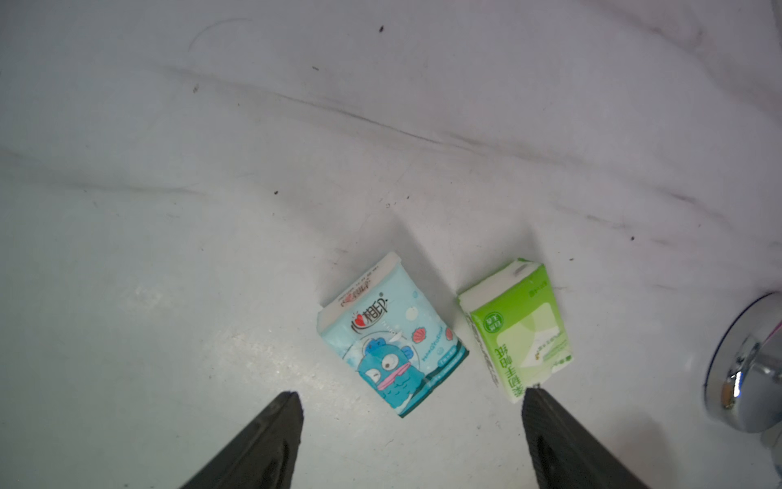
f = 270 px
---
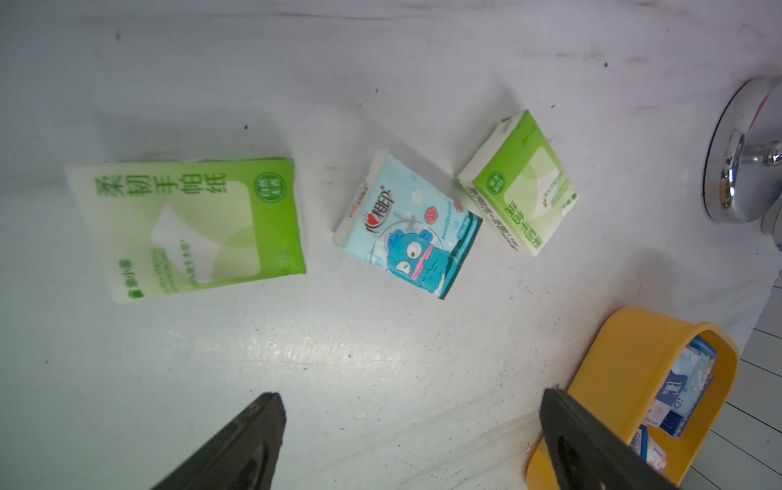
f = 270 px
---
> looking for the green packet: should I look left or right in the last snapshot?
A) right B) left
B) left
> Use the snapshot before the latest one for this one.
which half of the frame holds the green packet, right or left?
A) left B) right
B) right
